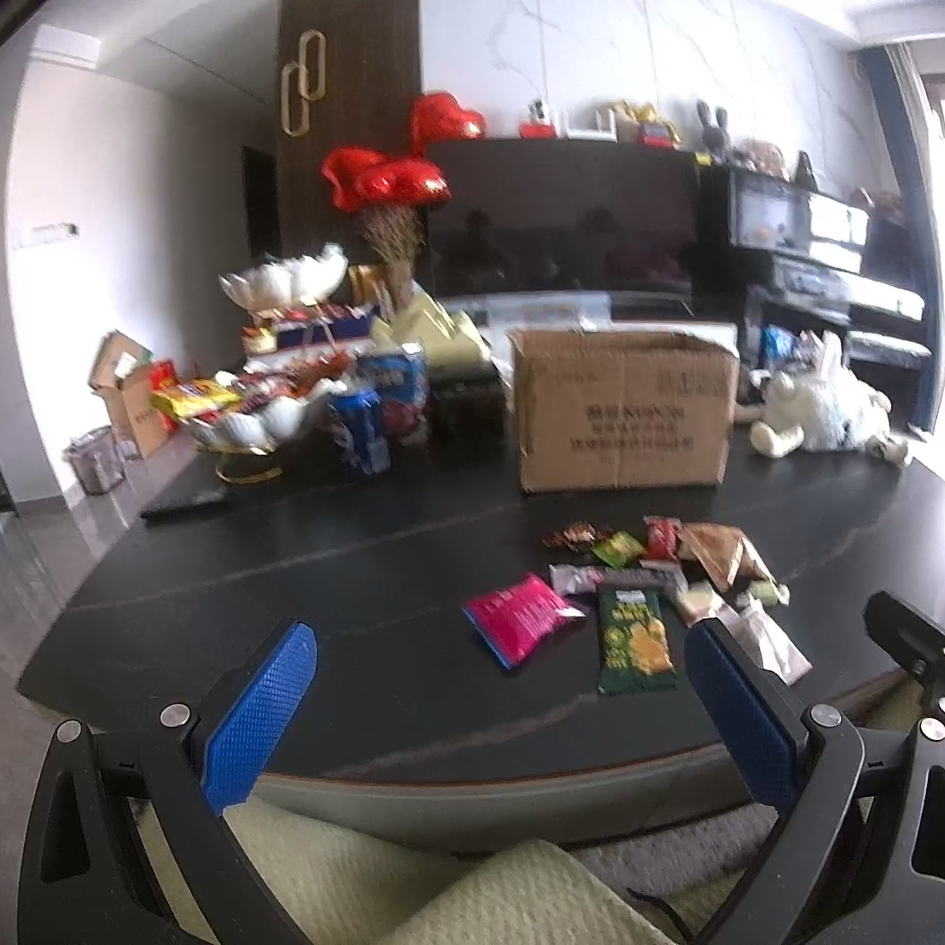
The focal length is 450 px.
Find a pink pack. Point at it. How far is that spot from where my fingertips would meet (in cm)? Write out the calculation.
Where the fingertips would meet: pixel (499, 610), depth ≈ 13.1 cm
Pink pack: pixel (520, 615), depth ≈ 30.8 cm
Ahead = object depth − fingertip depth = 30.8 − 13.1 = 17.7 cm
Right of the fingertips ≈ 1.5 cm
Down from the fingertips ≈ 5.1 cm
Straight-line distance = √(ahead² + right² + down²) = √(17.7² + 1.5² + 5.1²) = 18.5 cm
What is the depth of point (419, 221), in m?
1.543
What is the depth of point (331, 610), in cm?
34.8
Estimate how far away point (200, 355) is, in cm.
252.3
